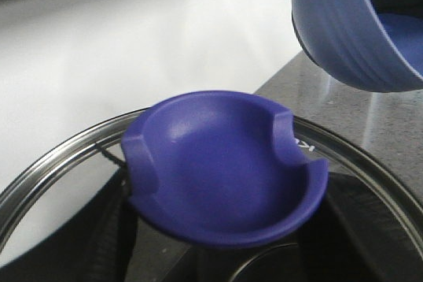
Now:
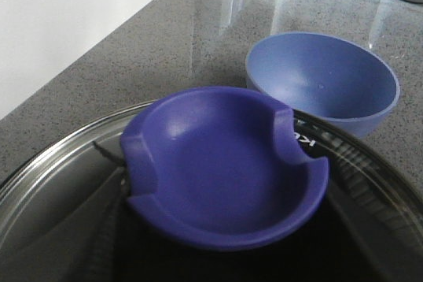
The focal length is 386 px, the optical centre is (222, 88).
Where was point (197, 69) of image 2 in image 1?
hidden
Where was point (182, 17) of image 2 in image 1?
[294, 95]
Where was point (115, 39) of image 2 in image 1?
hidden
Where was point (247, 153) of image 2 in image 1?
moved
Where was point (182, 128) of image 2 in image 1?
moved
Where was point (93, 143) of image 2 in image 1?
moved
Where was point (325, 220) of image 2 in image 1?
on the gripper
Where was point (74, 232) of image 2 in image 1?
on the gripper
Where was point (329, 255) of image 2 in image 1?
on the gripper
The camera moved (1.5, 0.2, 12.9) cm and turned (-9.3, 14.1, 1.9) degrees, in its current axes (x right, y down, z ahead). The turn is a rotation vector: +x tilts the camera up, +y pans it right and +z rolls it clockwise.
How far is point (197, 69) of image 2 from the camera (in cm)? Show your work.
Match in image 1: hidden, so can't triangulate
Depth by eye ≈ 48.2 cm
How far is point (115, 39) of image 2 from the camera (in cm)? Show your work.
Match in image 1: hidden, so can't triangulate
Depth by eye ≈ 51.9 cm
